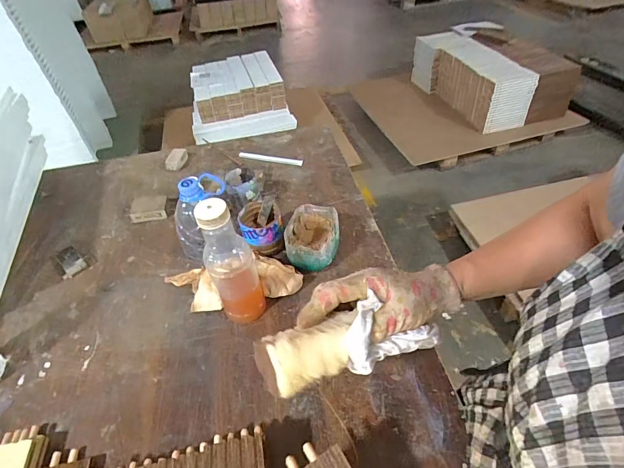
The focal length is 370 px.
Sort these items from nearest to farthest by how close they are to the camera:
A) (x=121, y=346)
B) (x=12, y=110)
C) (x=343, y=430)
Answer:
(x=343, y=430)
(x=121, y=346)
(x=12, y=110)

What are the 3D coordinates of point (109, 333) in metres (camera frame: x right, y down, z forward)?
(-0.309, 0.151, 0.561)

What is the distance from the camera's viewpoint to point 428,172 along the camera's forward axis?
73.81 inches

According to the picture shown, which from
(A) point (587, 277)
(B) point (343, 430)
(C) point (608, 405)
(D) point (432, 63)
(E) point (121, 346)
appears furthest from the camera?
(D) point (432, 63)

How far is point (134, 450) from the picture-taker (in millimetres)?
442

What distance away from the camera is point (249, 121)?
1887mm

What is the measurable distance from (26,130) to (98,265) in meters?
0.43

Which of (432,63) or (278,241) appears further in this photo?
(432,63)

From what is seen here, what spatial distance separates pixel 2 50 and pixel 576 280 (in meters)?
2.02

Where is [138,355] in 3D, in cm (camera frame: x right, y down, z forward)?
(-25.0, 17.5, 53.2)

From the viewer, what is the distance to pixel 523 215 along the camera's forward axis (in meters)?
1.62

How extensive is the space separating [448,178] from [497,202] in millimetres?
319

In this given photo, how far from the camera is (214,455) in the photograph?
14.82 inches

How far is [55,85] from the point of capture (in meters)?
1.64

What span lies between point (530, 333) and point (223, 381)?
37.9 centimetres

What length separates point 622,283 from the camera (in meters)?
0.22

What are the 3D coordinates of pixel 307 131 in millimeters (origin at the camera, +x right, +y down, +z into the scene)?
(-11, -255, 918)

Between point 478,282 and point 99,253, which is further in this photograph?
point 99,253

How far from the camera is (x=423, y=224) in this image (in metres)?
1.70

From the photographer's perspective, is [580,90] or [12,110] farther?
[580,90]

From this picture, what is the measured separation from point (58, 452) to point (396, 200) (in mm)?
1613

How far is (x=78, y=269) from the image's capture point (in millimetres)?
653

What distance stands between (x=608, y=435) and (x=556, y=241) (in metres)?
0.22
